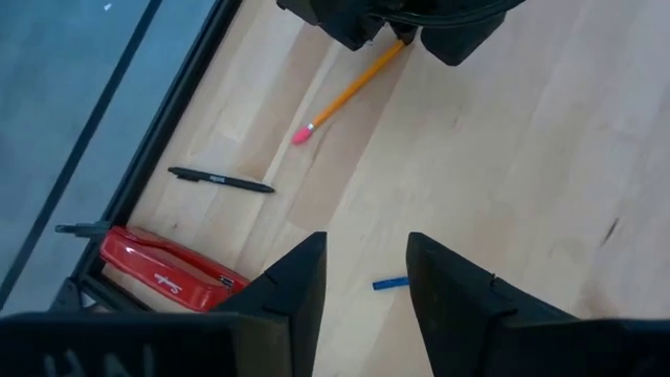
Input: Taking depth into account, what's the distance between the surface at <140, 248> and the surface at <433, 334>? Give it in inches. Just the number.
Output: 14.3
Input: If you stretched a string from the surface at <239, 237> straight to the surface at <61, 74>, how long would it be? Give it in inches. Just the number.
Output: 81.5
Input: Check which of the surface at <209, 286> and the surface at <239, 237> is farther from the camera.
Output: surface at <239, 237>
